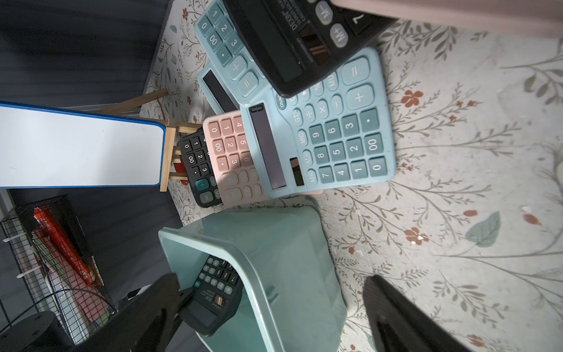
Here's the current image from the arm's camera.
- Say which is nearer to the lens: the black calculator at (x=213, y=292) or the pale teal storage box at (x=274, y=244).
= pale teal storage box
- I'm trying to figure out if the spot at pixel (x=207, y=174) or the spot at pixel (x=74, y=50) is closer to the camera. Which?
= spot at pixel (x=207, y=174)
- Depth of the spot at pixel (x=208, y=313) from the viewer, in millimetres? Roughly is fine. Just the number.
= 314
